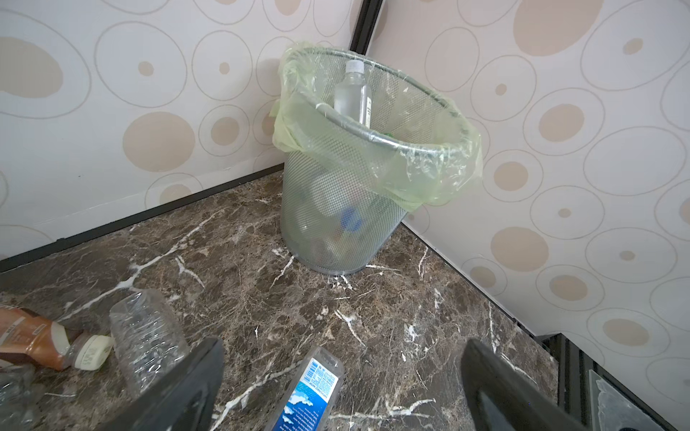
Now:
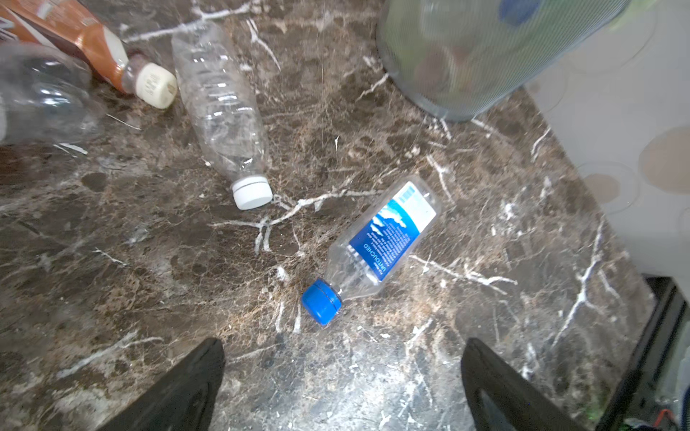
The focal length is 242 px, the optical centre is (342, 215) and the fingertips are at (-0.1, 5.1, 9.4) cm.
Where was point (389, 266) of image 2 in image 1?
out of view
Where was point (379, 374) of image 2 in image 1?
out of view
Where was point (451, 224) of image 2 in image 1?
[366, 367]
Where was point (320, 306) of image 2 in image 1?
out of view
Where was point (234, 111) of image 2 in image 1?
[161, 355]
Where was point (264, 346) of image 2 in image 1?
out of view
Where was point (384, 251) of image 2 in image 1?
out of view
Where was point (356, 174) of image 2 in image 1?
[276, 354]
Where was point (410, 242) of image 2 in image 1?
[320, 417]
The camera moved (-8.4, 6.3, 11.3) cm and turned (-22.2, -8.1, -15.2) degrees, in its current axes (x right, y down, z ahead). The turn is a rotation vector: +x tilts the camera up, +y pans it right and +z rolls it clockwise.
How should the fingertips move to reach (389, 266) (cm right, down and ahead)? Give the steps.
Match in image 1: out of view, so can't triangulate
Depth: about 20.4 cm
Right of the camera: about 3.9 cm
Down from the camera: about 4.0 cm
From the fingertips = (right, down, depth) - fingertips = (3.9, 4.0, 20.4) - (-0.1, 5.1, 9.4) = (4.0, -1.1, 11.0) cm
Between the fingers? no
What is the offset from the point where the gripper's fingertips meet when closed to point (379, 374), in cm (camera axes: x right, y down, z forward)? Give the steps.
Match in image 1: out of view, so can't triangulate
Depth: about 23.1 cm
Right of the camera: about 3.5 cm
Down from the camera: about 14.3 cm
From the fingertips = (right, down, depth) - fingertips = (3.5, 14.3, 23.1) - (-0.1, 5.1, 9.4) = (3.6, 9.2, 13.7) cm
Between the fingers? no
